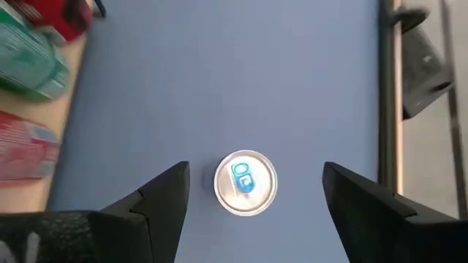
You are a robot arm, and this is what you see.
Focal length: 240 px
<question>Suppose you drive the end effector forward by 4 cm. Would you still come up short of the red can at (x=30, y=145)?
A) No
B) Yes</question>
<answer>B)</answer>
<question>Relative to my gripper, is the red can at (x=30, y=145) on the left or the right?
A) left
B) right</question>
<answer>A)</answer>
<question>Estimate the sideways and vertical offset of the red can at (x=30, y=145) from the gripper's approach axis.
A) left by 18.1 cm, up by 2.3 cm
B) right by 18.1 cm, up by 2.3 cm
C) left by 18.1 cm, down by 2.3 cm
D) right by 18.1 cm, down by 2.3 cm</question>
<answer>C)</answer>
